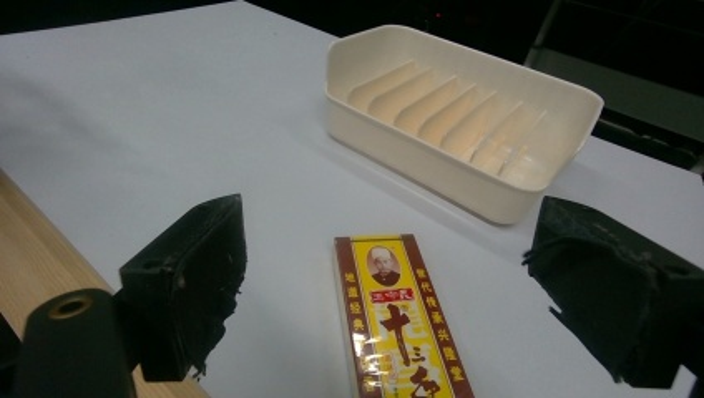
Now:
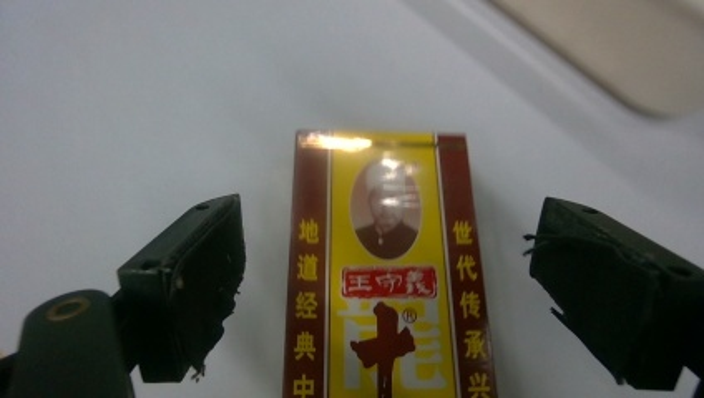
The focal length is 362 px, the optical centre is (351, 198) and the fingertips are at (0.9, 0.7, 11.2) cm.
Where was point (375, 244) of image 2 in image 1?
[382, 280]
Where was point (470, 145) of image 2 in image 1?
[416, 238]
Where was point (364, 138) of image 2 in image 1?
[367, 237]
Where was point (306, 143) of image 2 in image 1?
[340, 242]
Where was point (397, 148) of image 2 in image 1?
[383, 241]
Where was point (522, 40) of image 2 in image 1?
[431, 197]
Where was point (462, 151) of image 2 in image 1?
[413, 240]
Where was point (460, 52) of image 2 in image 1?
[402, 203]
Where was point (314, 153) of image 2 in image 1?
[345, 245]
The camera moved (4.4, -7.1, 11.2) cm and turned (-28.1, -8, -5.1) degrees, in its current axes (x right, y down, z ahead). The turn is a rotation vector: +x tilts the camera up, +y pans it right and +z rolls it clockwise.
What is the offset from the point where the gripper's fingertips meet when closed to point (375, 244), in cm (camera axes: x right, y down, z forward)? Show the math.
Same point in image 1: (382, 280)
Lens distortion: small
Without the rotation = (382, 280) rotated by (28.1, 8, 5.1) degrees = (436, 103)
Disparity in y = 103 - 244 = -141 px
Pixels from centre = 103 - 198 = -95 px
Depth = (focal length * move down - pixels from centre * move ahead) / disparity = (362 * (-7.1) - (-95) * 11.2) / (-141) = (-2570.2 - (-1064)) / (-141) = -1506.2 / (-141) = 10.7 cm
Right of the camera = (x - centre x) * depth / focal length = (375 - 351) * 10.7 / 362 = 0.7 cm
Down from the camera = (y - centre y) * depth / focal length = (244 - 198) * 10.7 / 362 = 1.4 cm
Offset = (right, down, depth) - fingertips = (0.7, 1.4, 10.7) - (0.9, 0.7, 11.2) = (-0.2, 0.7, -0.5) cm
Would the fingertips close on that exact spot? yes
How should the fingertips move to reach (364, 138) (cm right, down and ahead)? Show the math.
Same point in image 1: (367, 237)
Lens distortion: small
Without the rotation = (367, 237) rotated by (28.1, 8, 5.1) degrees = (427, 55)
Disparity in y = 55 - 138 = -83 px
Pixels from centre = 55 - 198 = -143 px
Depth = (focal length * move down - pixels from centre * move ahead) / disparity = (362 * (-7.1) - (-143) * 11.2) / (-83) = (-2570.2 - (-1601.6)) / (-83) = -968.6 / (-83) = 11.7 cm
Right of the camera = (x - centre x) * depth / focal length = (364 - 351) * 11.7 / 362 = 0.4 cm
Down from the camera = (y - centre y) * depth / focal length = (138 - 198) * 11.7 / 362 = -1.9 cm
Offset = (right, down, depth) - fingertips = (0.4, -1.9, 11.7) - (0.9, 0.7, 11.2) = (-0.5, -2.6, 0.5) cm
Would the fingertips close on that exact spot? no
